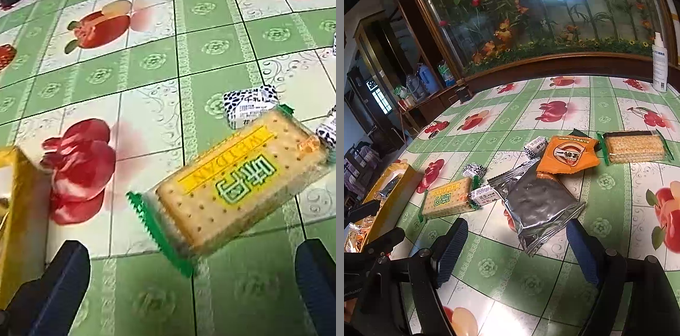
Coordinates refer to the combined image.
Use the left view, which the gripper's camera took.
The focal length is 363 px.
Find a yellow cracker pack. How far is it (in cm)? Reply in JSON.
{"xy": [240, 175], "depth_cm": 18.5}
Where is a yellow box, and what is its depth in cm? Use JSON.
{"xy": [16, 211], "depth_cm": 18.0}
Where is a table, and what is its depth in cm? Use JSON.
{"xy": [209, 28], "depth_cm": 30.8}
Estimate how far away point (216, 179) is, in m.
0.19
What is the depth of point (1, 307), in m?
0.14
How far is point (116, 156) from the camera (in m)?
0.24
